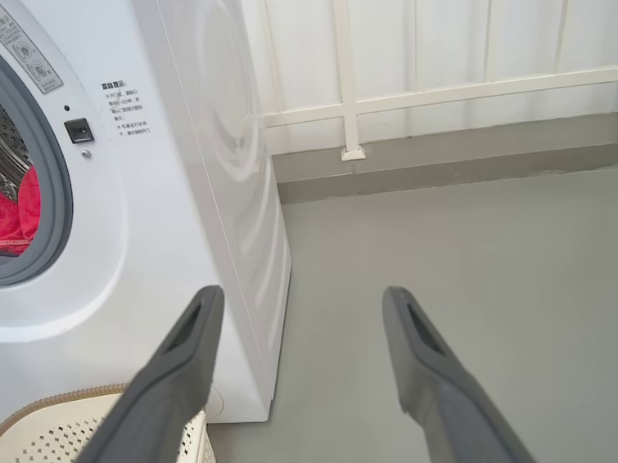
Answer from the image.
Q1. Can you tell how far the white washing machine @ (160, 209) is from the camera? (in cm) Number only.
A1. 41.5

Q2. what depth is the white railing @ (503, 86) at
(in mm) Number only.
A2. 1301

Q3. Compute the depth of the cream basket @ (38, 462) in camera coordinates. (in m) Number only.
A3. 0.531

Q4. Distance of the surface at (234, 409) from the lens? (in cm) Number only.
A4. 58.6

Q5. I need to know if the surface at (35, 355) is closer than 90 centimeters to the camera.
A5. Yes.

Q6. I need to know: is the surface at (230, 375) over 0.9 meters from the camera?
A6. No.

